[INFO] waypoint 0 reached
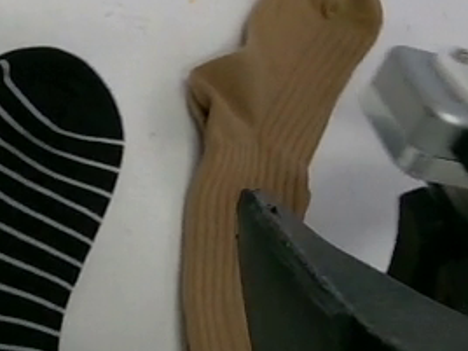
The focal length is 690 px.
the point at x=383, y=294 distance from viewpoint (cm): 9.4
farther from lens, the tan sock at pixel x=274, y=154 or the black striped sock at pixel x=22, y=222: tan sock
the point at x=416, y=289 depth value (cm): 26.3
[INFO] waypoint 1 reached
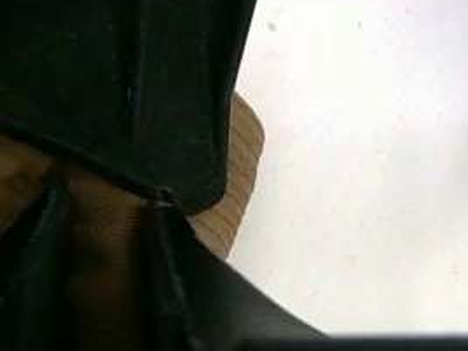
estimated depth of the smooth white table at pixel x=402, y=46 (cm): 27.8
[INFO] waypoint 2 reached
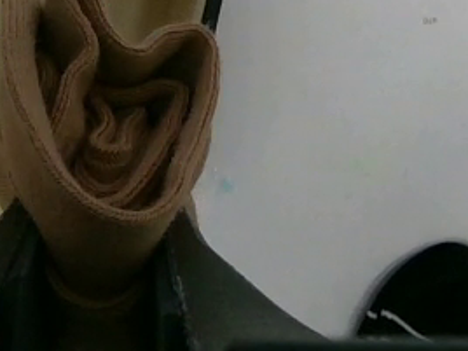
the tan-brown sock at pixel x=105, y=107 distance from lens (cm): 12.1
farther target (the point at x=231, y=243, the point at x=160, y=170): point at x=231, y=243
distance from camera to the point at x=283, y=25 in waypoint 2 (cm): 26.5
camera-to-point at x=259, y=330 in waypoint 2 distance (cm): 7.9
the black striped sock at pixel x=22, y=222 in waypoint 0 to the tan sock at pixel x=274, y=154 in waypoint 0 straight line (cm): 16.5
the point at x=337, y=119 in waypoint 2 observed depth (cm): 28.3
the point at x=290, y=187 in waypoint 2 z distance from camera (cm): 28.6
